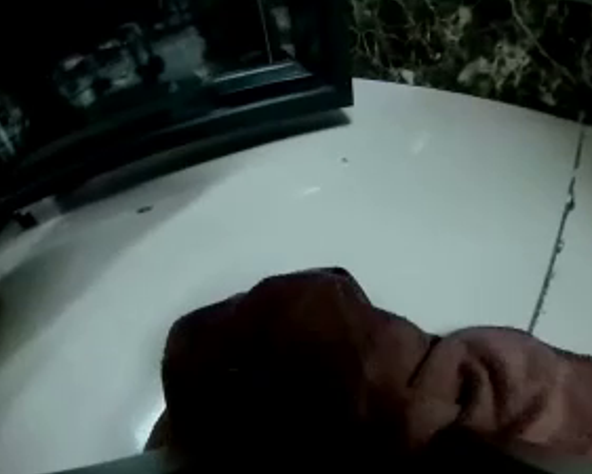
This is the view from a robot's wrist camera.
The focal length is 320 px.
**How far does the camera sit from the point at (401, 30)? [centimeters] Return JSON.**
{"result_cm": 33.2}

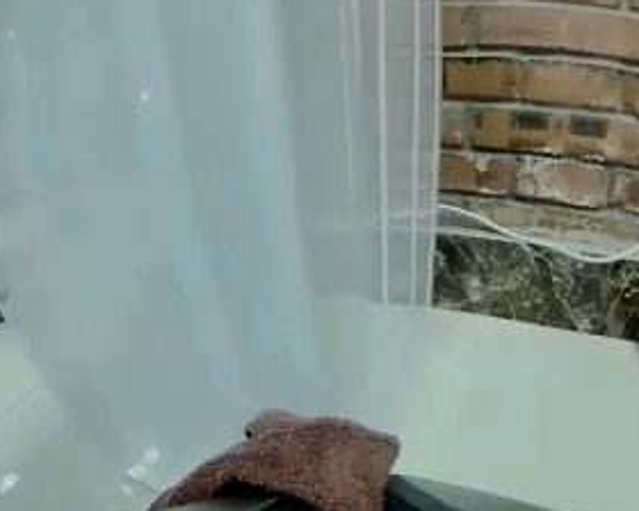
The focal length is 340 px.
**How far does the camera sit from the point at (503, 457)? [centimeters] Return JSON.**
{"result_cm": 28.0}

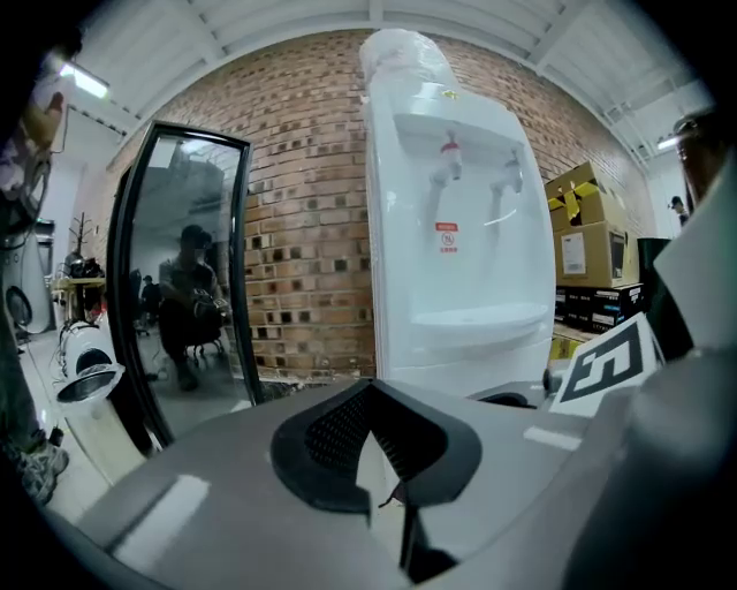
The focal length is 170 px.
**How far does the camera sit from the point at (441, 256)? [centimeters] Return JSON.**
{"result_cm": 22.5}

